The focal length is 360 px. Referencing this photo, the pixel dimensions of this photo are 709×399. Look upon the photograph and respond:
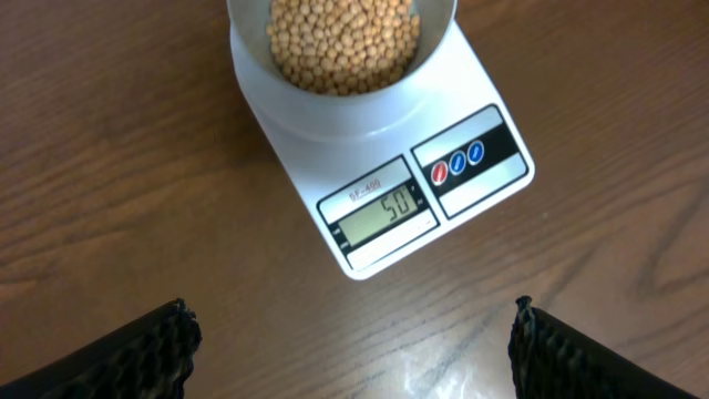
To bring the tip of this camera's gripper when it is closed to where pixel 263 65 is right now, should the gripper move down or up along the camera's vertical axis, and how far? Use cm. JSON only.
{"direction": "up", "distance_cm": 10.6}

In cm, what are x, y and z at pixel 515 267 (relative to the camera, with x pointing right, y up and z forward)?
(11.5, -4.9, 26.0)

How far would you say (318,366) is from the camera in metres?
0.25

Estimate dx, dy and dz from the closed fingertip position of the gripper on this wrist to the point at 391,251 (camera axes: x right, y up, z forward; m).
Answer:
(0.024, -0.001, 0.149)

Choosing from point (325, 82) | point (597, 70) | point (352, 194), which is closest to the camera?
point (325, 82)

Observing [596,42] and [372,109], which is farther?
[596,42]

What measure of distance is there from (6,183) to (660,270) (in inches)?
19.02

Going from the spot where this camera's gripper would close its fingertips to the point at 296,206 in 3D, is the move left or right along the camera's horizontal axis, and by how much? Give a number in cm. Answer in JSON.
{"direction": "left", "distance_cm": 4.3}

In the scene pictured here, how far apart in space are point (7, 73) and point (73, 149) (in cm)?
7.6

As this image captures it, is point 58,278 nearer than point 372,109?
No

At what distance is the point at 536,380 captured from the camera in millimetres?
92

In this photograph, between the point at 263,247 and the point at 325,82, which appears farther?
the point at 263,247

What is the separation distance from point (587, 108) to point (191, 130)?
0.972 ft

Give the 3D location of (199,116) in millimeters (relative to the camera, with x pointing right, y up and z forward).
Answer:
(-116, 61, 265)

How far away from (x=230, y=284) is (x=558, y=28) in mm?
311

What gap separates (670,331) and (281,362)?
0.28 meters

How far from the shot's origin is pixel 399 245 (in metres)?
0.24

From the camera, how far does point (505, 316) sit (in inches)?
10.16

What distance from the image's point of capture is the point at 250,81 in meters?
0.22

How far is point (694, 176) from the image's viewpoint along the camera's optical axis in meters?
0.27

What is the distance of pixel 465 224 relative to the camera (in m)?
0.26

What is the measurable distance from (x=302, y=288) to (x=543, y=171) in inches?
7.71

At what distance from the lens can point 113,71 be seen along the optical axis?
0.872 ft

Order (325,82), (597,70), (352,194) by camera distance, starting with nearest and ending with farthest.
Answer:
(325,82)
(352,194)
(597,70)

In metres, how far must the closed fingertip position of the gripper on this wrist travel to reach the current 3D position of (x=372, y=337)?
0.17

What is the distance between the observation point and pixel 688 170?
0.27 m

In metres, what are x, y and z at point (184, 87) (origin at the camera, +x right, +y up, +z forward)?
(-0.129, 0.084, 0.266)
